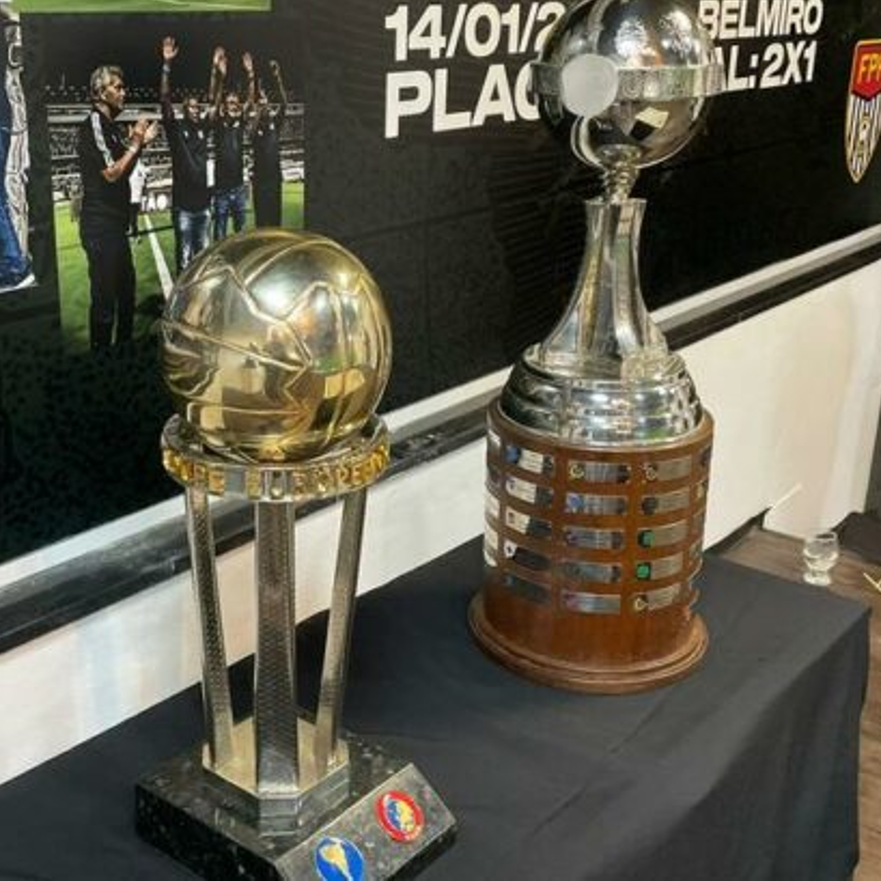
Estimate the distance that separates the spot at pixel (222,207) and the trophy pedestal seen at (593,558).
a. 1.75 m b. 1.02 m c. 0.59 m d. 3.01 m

c

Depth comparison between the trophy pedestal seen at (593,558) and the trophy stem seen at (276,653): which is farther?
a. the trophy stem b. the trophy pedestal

b

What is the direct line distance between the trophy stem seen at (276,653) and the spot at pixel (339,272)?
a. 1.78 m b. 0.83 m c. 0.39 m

c

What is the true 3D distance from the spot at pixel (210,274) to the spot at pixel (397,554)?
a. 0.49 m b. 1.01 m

b

